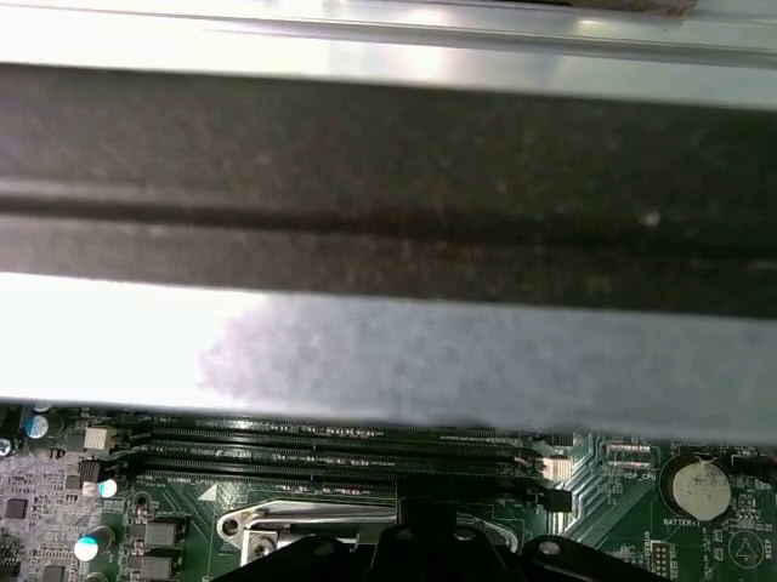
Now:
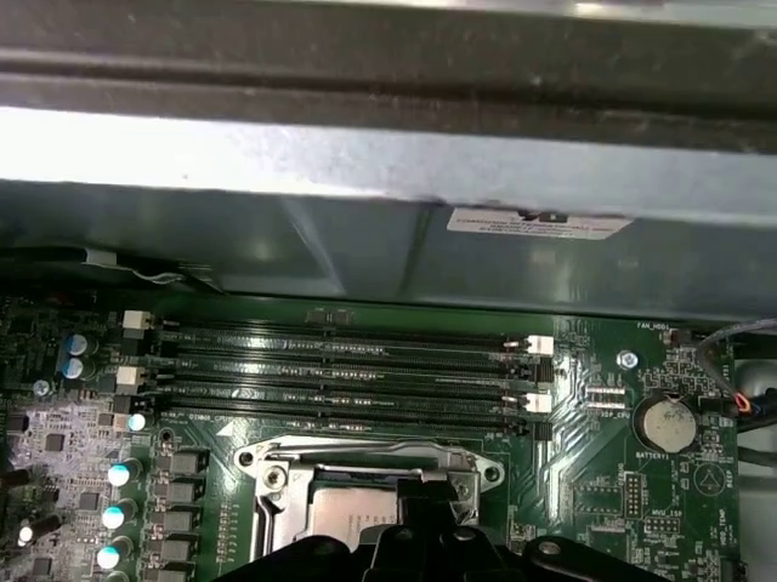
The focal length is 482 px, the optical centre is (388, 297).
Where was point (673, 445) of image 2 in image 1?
[705, 512]
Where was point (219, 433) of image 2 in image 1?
[200, 497]
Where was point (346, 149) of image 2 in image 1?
[322, 333]
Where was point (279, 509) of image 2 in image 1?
out of view
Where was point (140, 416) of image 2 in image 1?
[111, 482]
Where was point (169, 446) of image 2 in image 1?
[144, 513]
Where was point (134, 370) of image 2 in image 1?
[103, 432]
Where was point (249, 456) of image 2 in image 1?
[234, 524]
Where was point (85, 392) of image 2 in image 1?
[52, 451]
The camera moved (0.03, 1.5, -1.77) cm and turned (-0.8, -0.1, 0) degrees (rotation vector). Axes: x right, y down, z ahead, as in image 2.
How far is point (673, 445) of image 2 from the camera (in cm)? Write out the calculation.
Match in image 1: (705, 512)
Lens distortion: small
Without the rotation = (705, 512) rotated by (0.8, 0.1, 0) degrees = (704, 504)
Shift in y = 504 - 445 = 59 px
Pixels from centre = 504 - 297 = 207 px
Depth = (focal length * move down - pixels from centre * move ahead) / shift = (482 * 1.5 - 207 * (-1.77)) / 59 = (723 - (-366.39)) / 59 = 1089.39 / 59 = 18.5 cm
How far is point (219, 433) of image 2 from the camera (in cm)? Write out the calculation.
Match in image 1: (200, 497)
Lens distortion: small
Without the rotation = (200, 497) rotated by (0.8, 0.1, 0) degrees = (202, 489)
Shift in y = 489 - 433 = 56 px
Pixels from centre = 489 - 297 = 192 px
Depth = (focal length * move down - pixels from centre * move ahead) / shift = (482 * 1.5 - 192 * (-1.77)) / 56 = (723 - (-339.84)) / 56 = 1062.84 / 56 = 19.0 cm
